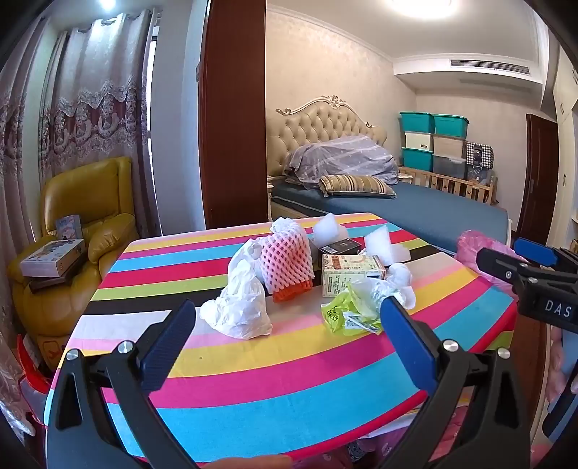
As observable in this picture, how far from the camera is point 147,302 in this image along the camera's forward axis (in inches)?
12.47

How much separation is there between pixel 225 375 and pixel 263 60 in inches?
41.09

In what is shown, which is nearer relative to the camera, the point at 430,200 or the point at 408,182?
the point at 430,200

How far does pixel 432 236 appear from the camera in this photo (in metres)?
0.932

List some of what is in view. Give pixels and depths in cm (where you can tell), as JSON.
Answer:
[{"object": "yellow armchair", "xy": [83, 224]}, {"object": "printed carton", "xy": [352, 274], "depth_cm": 32.7}, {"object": "green wrapper", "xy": [346, 312], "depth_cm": 25.5}, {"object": "striped table", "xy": [252, 360], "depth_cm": 23.3}, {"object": "pink foam fruit net", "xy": [287, 261]}, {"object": "black box", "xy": [341, 247], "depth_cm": 41.9}]

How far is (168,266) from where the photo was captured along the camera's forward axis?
434 millimetres

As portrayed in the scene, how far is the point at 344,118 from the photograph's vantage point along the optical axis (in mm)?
2369

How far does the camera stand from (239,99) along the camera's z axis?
0.745 meters

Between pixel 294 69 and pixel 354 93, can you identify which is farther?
pixel 354 93

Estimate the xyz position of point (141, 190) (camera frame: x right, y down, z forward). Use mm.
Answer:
(-1147, -368, 1440)

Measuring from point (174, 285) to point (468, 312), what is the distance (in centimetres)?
52.4

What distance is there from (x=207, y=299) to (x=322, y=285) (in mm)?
194

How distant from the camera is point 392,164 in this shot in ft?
7.177

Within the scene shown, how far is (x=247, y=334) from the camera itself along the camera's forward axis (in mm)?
250

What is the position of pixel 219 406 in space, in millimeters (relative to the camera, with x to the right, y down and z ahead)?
(-70, 172, 171)

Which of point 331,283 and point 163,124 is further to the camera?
point 163,124

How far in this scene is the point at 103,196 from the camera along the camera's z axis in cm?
108.5

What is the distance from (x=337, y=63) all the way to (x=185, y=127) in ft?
7.673
